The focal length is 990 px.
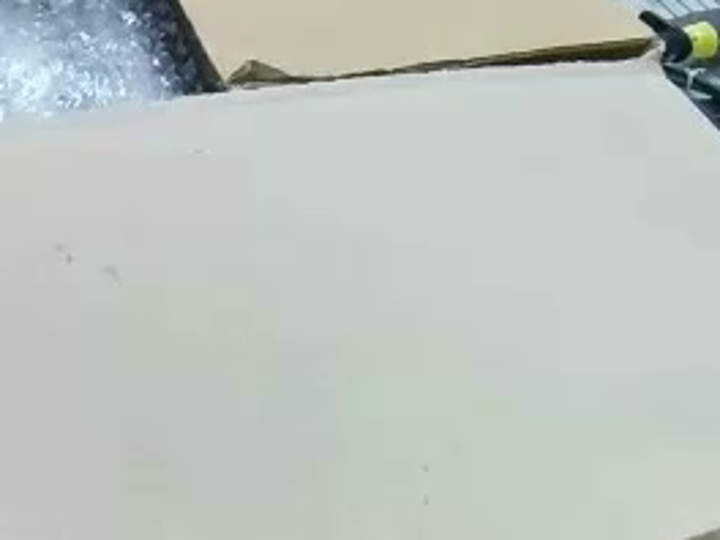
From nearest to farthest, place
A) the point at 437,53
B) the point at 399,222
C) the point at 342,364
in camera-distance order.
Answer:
the point at 342,364, the point at 399,222, the point at 437,53

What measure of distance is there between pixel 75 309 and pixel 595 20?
181mm

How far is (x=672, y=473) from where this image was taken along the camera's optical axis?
16.1cm

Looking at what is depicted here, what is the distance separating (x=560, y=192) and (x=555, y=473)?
0.08m

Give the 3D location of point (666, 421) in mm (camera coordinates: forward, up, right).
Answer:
(170, -25, 55)

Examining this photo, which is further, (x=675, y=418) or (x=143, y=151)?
(x=143, y=151)

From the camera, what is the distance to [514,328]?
179 mm

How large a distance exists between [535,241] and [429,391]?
5.0 centimetres

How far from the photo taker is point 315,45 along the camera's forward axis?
248 mm

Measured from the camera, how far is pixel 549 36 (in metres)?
0.26

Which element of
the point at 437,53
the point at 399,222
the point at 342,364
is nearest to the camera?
the point at 342,364

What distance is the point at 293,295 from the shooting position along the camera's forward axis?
0.570ft

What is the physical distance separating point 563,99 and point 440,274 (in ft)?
0.26

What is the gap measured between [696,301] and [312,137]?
0.284ft

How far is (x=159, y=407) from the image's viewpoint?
151 millimetres

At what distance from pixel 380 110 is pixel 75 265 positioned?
0.272 feet

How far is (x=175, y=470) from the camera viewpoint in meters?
0.14

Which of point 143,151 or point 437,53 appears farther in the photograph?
point 437,53

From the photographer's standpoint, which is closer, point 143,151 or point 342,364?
point 342,364

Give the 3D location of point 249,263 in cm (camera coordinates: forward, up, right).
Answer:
(17.8, 0.1, -2.0)

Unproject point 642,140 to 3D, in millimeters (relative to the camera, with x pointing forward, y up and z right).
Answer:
(237, 33, 70)

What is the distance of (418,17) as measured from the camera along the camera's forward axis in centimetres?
26.3

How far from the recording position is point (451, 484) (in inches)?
5.92
